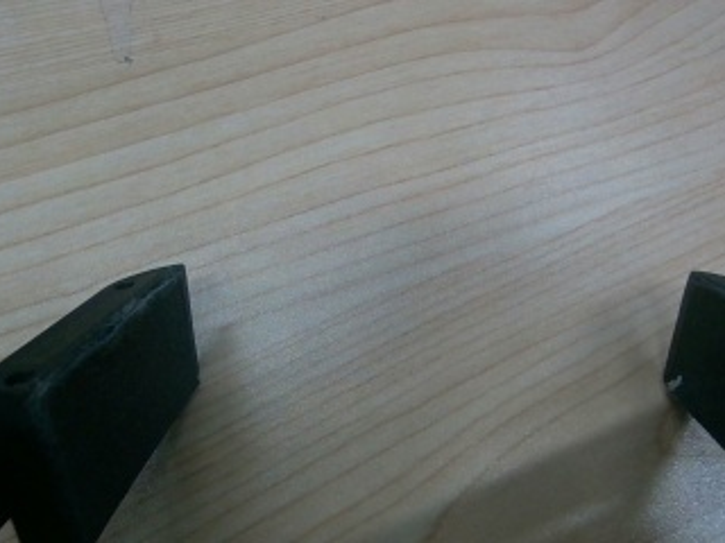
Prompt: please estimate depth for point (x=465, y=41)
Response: 13.6 cm

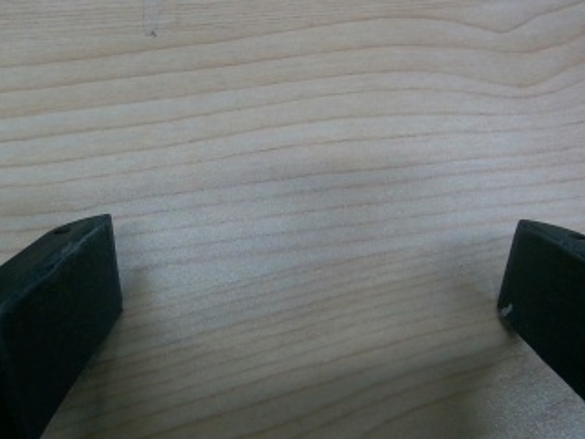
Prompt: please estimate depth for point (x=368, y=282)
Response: 10.2 cm

